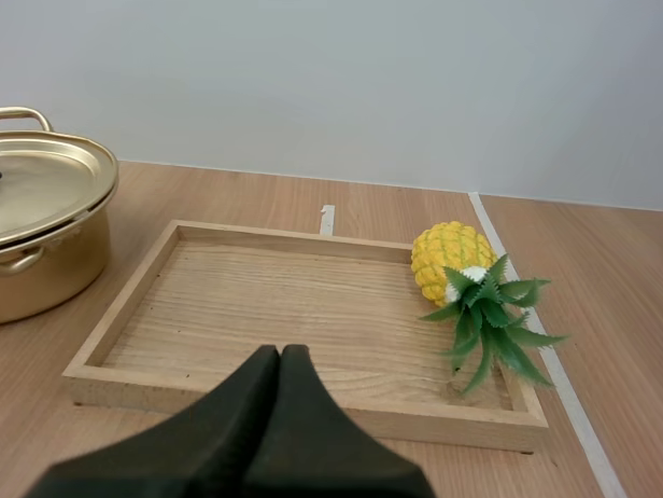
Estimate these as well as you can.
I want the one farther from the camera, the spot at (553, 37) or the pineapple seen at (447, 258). The spot at (553, 37)
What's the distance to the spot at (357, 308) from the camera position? 30.2 centimetres
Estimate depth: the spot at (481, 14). 37.8 centimetres
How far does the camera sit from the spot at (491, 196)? 48.2 centimetres
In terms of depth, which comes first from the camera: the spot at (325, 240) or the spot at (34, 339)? The spot at (34, 339)
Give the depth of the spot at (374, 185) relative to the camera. 47.9 centimetres
